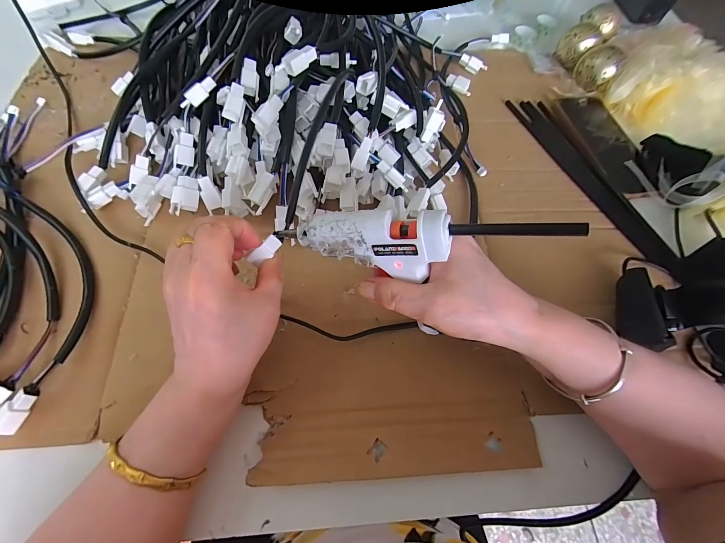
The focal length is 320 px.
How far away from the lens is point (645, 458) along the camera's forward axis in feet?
0.743

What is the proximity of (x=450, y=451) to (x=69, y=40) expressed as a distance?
0.673 meters

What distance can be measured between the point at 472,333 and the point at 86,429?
0.295 m

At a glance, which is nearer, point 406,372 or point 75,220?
point 406,372

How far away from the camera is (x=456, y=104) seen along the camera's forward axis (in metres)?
0.405

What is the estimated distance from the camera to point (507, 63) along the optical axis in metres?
0.474

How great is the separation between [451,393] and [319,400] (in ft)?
0.368

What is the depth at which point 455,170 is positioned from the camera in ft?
1.209

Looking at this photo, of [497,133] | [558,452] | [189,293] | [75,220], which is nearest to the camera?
[189,293]

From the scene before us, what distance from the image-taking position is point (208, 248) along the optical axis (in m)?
0.191

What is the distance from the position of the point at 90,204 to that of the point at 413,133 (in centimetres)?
34.3

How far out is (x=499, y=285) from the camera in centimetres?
19.9

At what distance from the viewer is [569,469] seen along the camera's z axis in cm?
26.0

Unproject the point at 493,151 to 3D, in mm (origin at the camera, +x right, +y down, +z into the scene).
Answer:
(167, -153, 405)

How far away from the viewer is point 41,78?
0.403 meters

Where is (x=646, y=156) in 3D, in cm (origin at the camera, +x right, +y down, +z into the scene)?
(37.2, -15.1, 41.6)

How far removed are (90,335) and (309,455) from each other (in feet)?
0.693

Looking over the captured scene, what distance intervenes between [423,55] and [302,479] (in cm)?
55.1

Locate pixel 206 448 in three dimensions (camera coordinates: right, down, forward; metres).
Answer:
(-0.102, 0.116, 0.208)

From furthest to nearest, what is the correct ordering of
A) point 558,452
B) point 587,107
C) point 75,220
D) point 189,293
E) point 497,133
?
point 587,107 > point 497,133 > point 75,220 > point 558,452 > point 189,293

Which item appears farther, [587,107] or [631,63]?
[587,107]

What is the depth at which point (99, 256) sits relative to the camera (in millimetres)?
301

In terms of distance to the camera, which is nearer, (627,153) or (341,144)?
(341,144)
